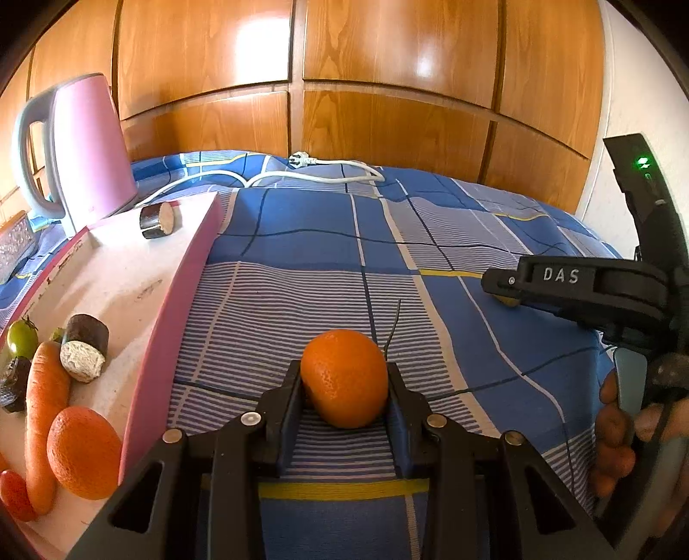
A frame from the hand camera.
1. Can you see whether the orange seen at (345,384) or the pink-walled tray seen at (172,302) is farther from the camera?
pink-walled tray
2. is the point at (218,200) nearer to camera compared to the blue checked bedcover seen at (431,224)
Yes.
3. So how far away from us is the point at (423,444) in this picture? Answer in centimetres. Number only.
6.9
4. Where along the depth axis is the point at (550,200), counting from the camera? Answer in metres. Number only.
0.483
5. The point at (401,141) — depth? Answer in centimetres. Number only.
41.0
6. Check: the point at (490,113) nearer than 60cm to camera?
Yes.
